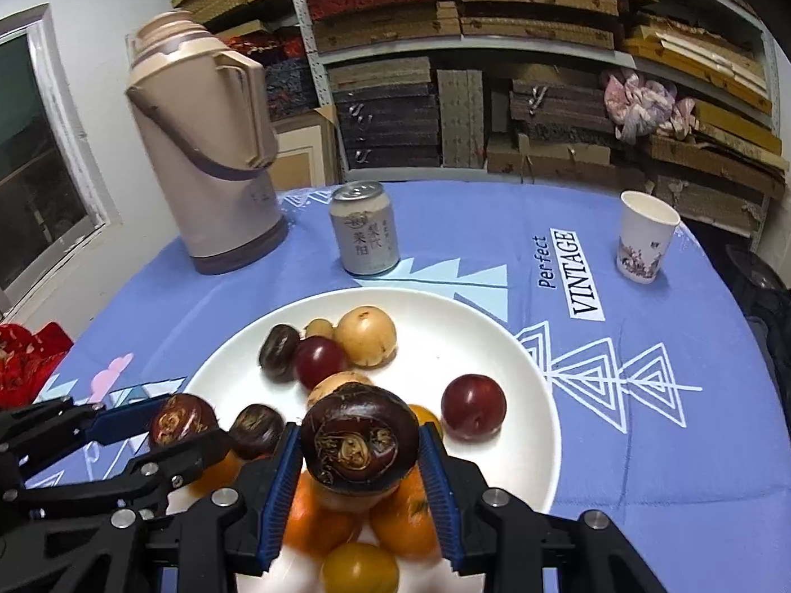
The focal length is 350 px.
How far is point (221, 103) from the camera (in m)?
0.32
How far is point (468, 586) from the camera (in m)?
0.13
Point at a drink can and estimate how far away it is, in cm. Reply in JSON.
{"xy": [362, 215], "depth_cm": 31.7}
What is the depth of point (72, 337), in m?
0.99
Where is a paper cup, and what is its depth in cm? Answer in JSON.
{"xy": [634, 259], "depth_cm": 27.0}
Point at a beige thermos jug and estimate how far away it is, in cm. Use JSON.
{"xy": [196, 96], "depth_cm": 29.3}
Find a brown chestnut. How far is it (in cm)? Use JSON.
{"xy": [359, 434], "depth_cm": 10.7}
